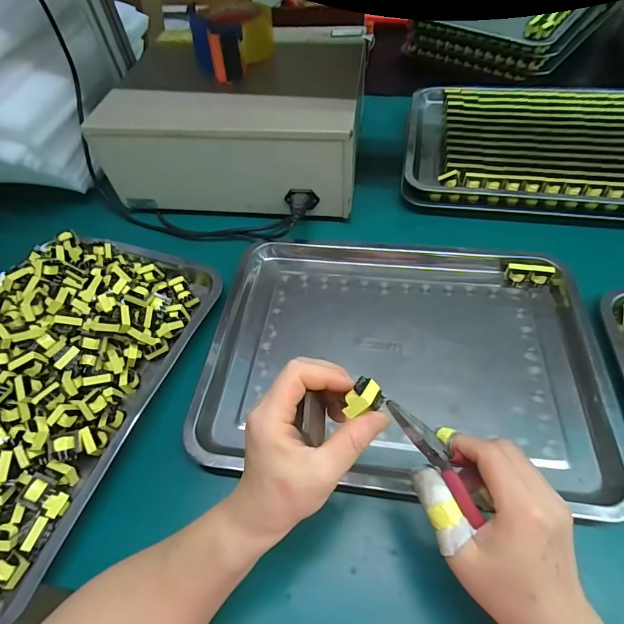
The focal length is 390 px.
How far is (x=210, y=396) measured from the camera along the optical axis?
15.20 inches

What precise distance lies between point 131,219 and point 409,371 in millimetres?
473

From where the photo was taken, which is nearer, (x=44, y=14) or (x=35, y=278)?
(x=35, y=278)

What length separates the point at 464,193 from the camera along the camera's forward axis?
1.719 ft

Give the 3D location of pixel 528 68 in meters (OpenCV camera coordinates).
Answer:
(0.379, -0.427, 0.675)

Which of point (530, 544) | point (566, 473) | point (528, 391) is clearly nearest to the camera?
point (530, 544)

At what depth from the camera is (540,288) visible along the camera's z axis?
0.46m

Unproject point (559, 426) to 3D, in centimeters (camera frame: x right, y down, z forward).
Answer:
(23.2, 10.7, 36.1)

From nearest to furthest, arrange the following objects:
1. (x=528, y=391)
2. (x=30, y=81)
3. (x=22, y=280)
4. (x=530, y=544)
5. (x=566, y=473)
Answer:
(x=530, y=544), (x=566, y=473), (x=528, y=391), (x=22, y=280), (x=30, y=81)

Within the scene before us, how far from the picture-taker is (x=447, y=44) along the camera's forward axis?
28.81 inches

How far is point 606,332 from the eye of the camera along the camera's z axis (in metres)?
0.40

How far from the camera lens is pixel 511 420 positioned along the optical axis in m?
0.37

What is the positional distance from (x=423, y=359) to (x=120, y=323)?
1.060 feet

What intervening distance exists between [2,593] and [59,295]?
258 millimetres

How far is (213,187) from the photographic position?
21.20 inches

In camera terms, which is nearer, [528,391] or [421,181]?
[528,391]

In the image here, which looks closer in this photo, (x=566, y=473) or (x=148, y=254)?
(x=566, y=473)

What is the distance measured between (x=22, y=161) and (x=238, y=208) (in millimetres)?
278

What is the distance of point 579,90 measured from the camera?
2.002 feet

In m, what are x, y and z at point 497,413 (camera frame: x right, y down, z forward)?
(0.181, 0.099, 0.377)

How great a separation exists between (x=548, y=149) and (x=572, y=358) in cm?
31.4

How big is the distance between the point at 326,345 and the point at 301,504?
0.22 metres

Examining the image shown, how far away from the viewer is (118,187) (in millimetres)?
544
